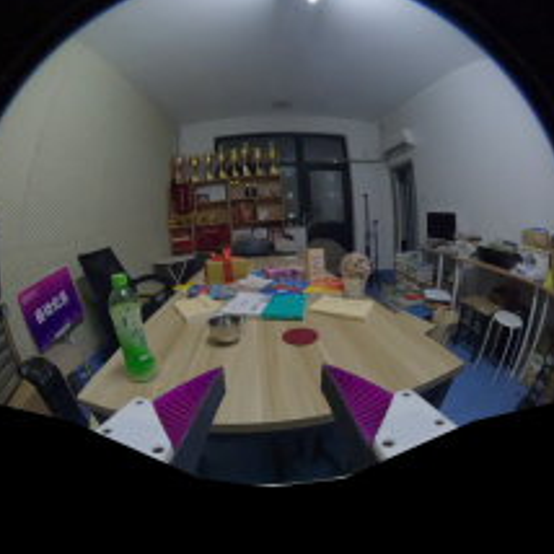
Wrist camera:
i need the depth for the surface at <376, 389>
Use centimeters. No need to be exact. That's 10 centimeters.
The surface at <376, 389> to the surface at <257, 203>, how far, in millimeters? Somewhere around 3368 millimeters.
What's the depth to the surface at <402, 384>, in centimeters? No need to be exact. 31 centimeters or so.
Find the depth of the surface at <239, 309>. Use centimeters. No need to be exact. About 66 centimeters.
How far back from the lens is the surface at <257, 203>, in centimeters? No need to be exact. Depth: 325 centimeters.
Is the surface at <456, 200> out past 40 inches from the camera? Yep
